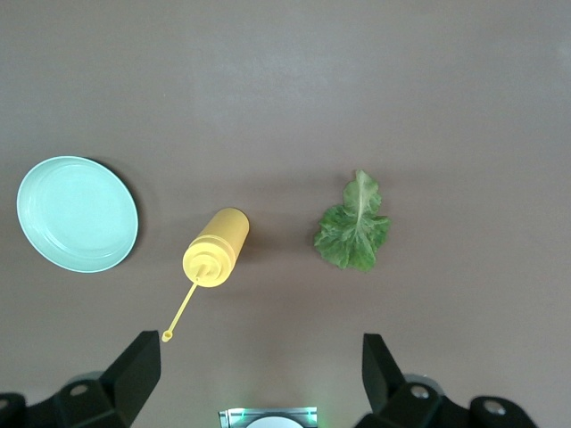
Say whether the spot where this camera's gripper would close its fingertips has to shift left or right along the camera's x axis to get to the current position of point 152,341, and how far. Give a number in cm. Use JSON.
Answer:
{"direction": "left", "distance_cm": 4.5}

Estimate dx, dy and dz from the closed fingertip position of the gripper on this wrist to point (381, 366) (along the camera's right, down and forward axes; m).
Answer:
(0.043, -0.007, -0.044)

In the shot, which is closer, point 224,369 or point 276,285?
point 276,285

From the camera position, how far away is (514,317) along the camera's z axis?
0.620 m

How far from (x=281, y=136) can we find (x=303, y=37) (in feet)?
0.483

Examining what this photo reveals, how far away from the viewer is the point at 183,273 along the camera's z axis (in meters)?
0.611

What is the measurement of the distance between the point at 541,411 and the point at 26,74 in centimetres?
109.6

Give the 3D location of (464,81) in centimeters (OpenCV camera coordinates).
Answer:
(26.4, -20.1, 51.2)

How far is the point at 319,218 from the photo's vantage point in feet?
1.897

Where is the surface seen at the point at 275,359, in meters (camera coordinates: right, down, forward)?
(-0.024, 0.276, 0.657)

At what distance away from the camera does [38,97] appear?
53.5cm

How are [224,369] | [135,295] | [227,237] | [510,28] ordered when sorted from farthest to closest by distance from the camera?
1. [224,369]
2. [135,295]
3. [510,28]
4. [227,237]

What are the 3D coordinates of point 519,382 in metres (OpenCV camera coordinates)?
(0.447, 0.323, 0.660)

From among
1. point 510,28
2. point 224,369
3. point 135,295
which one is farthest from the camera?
point 224,369

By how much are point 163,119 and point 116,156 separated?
0.334ft

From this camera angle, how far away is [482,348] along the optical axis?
0.640 metres

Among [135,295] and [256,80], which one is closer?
[256,80]

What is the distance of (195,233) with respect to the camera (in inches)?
23.20

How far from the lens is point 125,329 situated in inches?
25.43

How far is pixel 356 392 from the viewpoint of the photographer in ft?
2.214

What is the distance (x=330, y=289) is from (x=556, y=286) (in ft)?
1.301

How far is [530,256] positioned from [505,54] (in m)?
0.332

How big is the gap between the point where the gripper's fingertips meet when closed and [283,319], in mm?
487

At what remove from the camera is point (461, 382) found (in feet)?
2.174

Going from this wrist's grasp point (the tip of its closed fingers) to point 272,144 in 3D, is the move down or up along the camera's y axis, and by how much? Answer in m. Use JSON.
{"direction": "up", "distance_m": 0.171}

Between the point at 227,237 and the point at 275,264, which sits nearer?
the point at 227,237

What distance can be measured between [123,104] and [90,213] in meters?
0.191
